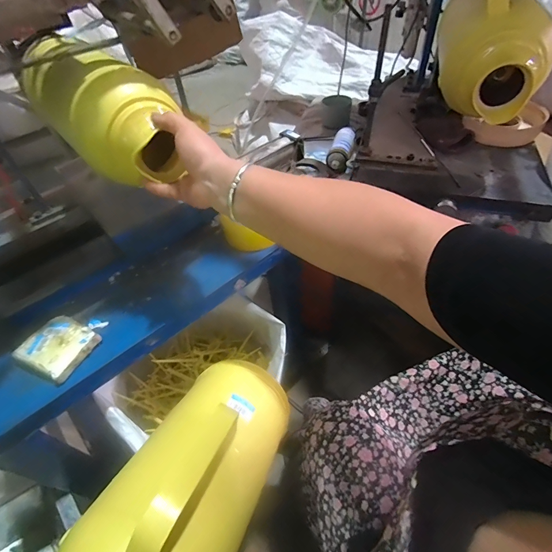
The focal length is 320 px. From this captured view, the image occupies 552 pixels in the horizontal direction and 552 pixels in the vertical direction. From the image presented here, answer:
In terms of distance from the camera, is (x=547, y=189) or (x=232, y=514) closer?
(x=232, y=514)

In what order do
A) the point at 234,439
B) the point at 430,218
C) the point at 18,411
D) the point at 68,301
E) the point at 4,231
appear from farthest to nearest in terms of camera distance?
the point at 4,231
the point at 68,301
the point at 18,411
the point at 234,439
the point at 430,218

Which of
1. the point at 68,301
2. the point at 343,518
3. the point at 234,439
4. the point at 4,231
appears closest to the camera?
the point at 234,439

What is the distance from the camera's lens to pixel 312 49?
1.368 meters

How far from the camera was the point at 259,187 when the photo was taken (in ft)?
1.090

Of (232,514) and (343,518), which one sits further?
(343,518)

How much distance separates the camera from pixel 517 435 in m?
0.217

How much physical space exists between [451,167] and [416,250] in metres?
0.483

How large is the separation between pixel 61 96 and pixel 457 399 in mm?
774

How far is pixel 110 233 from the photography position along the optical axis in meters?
0.609

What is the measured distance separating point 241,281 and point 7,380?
0.397 metres

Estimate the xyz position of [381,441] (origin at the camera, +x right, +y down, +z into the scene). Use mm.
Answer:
(147, 231, 455)

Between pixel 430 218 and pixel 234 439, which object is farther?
pixel 234 439

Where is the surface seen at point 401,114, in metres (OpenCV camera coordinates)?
(0.315, -0.403, 0.812)

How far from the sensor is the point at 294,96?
4.539 ft

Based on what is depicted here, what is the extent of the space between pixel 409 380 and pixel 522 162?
49.4cm

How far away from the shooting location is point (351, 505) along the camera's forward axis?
41.5 cm

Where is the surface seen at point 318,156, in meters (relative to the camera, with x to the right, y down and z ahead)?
(0.133, -0.376, 1.020)

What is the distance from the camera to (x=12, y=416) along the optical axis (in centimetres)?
45.5

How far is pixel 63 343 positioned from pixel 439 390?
61.5 cm

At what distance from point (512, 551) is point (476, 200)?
55.5 centimetres

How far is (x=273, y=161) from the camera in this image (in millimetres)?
787

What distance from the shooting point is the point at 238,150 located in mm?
1649
